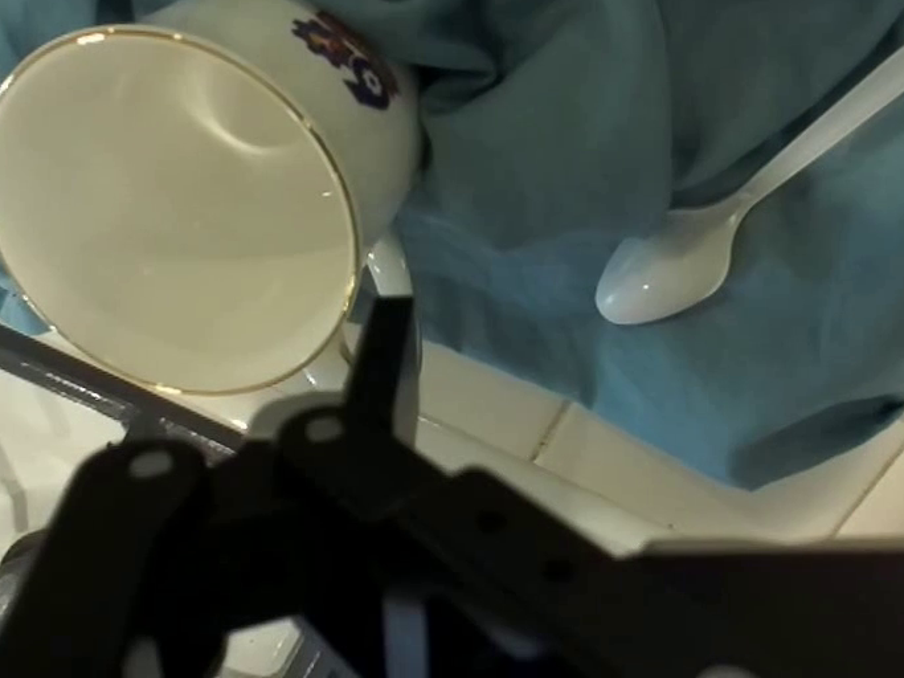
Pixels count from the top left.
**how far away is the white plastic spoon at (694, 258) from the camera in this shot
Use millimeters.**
294 millimeters.

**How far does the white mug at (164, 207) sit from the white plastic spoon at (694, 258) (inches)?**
6.1 inches.

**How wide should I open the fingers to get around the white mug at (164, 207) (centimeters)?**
8.5 centimeters.

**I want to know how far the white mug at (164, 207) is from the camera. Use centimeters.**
22.3 centimeters.

